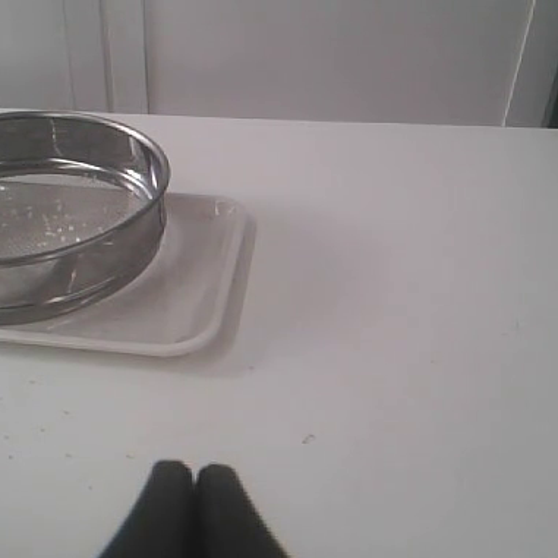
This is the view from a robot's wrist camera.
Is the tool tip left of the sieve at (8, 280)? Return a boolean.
False

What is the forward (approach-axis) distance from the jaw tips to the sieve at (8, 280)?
29.8 centimeters.

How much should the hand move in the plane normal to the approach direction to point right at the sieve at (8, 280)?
Left 10.4 centimeters, down 5.2 centimeters.

